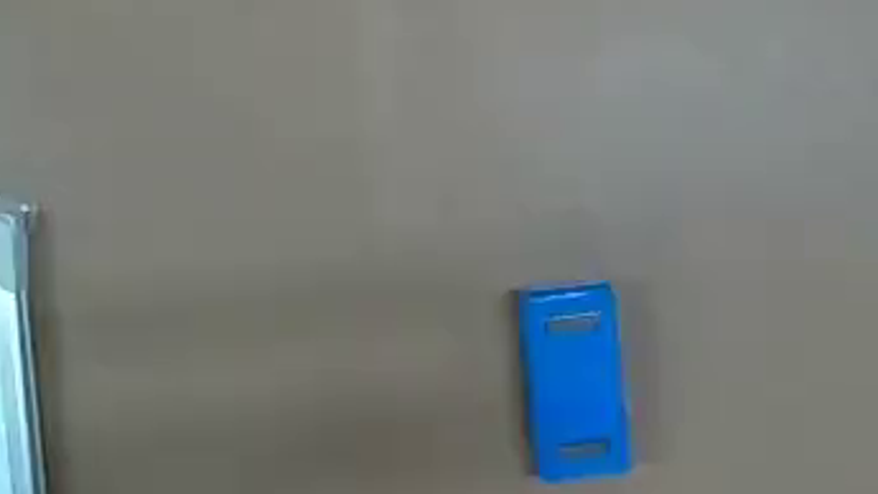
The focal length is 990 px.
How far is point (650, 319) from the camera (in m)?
0.580
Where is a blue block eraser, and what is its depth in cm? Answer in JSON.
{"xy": [566, 322], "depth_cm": 54.6}
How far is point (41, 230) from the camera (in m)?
0.579
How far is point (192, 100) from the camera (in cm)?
57.4
